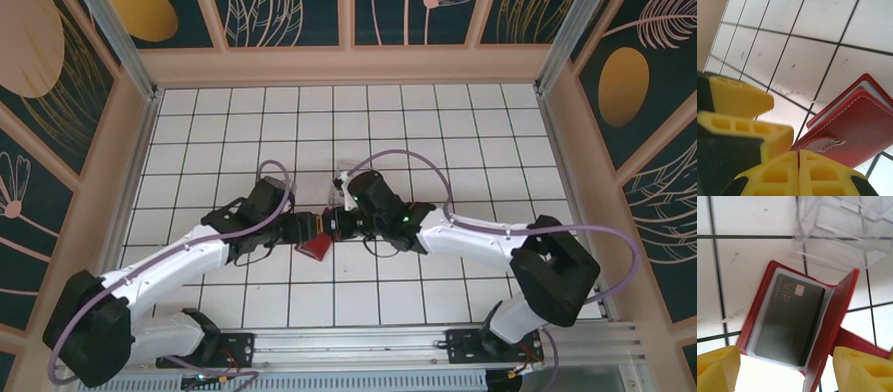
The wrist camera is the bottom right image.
on the wrist cam picture how far up or down is the card holder at <837, 315> from where the fingers aim
Measure in cm. No need to be exact. up 1
Robot self-check: advance 1 cm in gripper direction; still short of the card holder at <837, 315>? True or false? True.
Does the card holder at <837, 315> sit on the left-hand side of the gripper in this picture? True or false? False.
